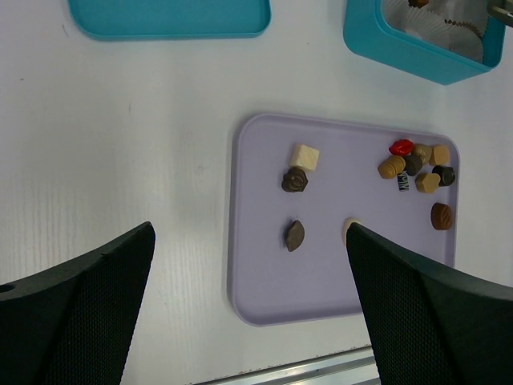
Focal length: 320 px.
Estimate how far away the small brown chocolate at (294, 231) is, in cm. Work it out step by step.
Real span ≈ 2.9 cm
Edge pixels: (294, 221), (294, 249)
Apparent span = 249 - 221 = 28 px
Depth = focal length × real span / apparent span = 320 × 2.9 / 28 = 33.1 cm
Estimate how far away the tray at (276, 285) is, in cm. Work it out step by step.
Real span ≈ 22.3 cm
Edge pixels: (339, 315), (347, 122)
Apparent span = √((347 - 339)² + (315 - 122)²) = 193 px
Depth = focal length × real span / apparent span = 320 × 22.3 / 193 = 37.0 cm
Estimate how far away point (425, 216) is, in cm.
40.7
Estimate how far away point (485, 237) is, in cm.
45.2
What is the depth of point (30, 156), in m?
0.258
